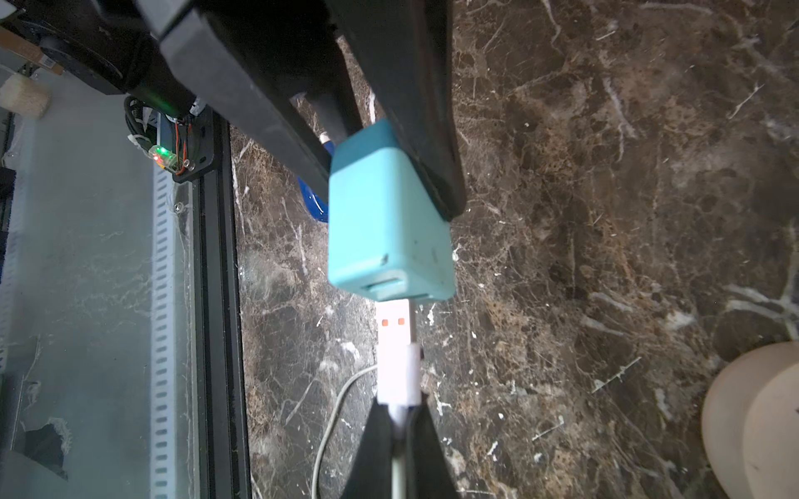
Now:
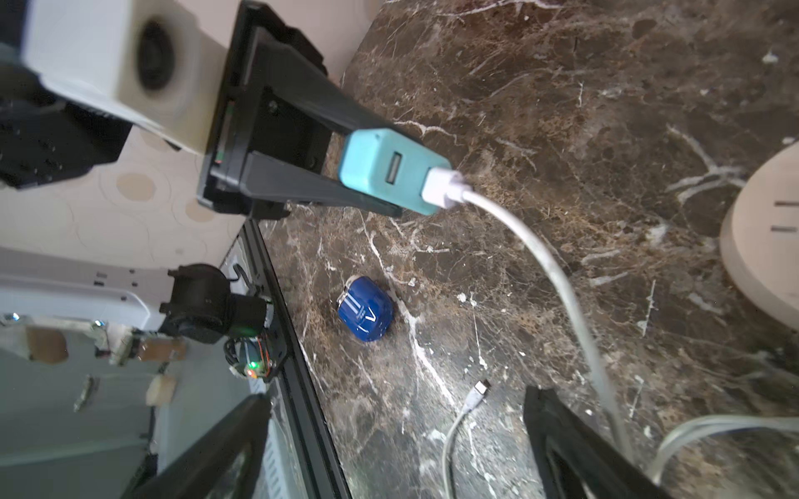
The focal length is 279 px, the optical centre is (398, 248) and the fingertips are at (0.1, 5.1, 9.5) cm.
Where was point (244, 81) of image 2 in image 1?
out of view
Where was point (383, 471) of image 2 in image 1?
[283, 344]
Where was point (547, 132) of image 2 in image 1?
[667, 120]
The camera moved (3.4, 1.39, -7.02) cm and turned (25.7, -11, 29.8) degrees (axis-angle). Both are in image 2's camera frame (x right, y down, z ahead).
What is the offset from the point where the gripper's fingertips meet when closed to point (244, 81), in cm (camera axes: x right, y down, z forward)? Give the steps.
In image 1: out of view, so can't triangulate
Estimated depth: about 13.9 cm
Right of the camera: about -7.7 cm
Down from the camera: about -7.8 cm
Offset = (right, down, depth) - fingertips = (-7.7, -7.8, 13.9) - (0.1, 5.1, 9.5) = (-7.8, -12.9, 4.4) cm
Between the fingers? no
